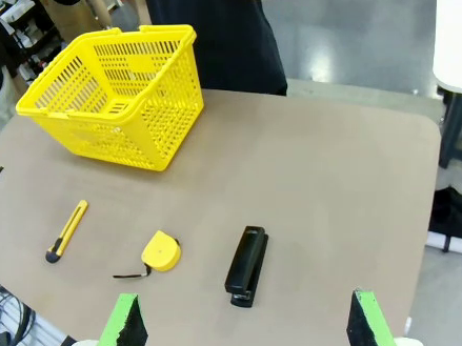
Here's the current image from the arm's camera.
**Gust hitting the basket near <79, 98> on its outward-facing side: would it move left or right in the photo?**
Right.

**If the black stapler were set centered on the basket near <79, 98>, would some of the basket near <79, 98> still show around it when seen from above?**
Yes.

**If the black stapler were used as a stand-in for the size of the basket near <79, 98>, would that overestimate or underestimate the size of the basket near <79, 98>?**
Underestimate.

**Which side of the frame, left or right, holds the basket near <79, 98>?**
Left.

